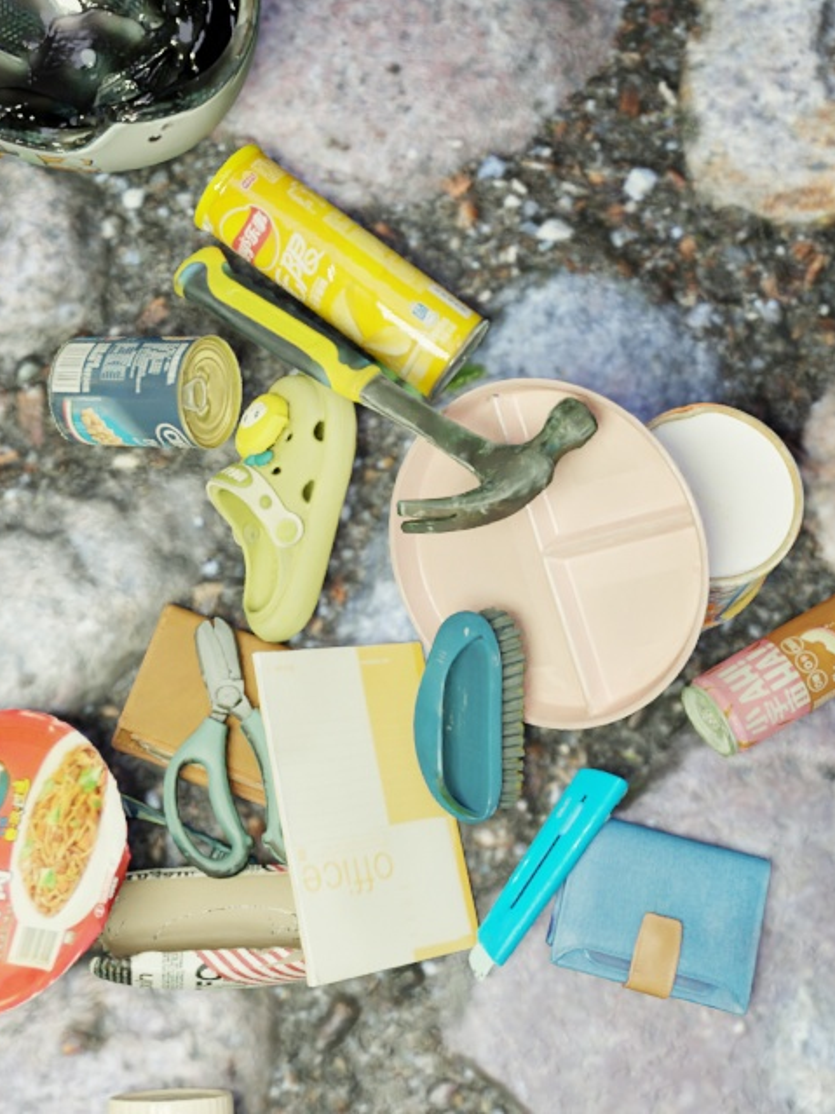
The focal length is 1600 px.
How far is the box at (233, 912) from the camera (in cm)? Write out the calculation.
Edges: (91, 964), (305, 961)
Physical size ≈ 13.7 cm
Size in the image = √((305 - 91)² + (964 - 961)²) = 214 px
Depth = focal length · physical size / size in the image = 1600 · 13.7 / 214 = 102.4 cm
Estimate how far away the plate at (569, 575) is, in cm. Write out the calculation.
Edges: (549, 380), (549, 728)
Physical size ≈ 22.5 cm
Size in the image = 728 - 380 = 348 px
Depth = focal length · physical size / size in the image = 1600 · 22.5 / 348 = 103.4 cm
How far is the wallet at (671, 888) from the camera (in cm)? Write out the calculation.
Edges: (560, 889), (760, 944)
Physical size ≈ 13.5 cm
Size in the image = √((760 - 560)² + (944 - 889)²) = 207 px
Depth = focal length · physical size / size in the image = 1600 · 13.5 / 207 = 104.3 cm
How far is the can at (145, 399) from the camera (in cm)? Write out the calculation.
Edges: (48, 391), (242, 391)
Physical size ≈ 13.1 cm
Size in the image = 242 - 48 = 194 px
Depth = focal length · physical size / size in the image = 1600 · 13.1 / 194 = 108.0 cm
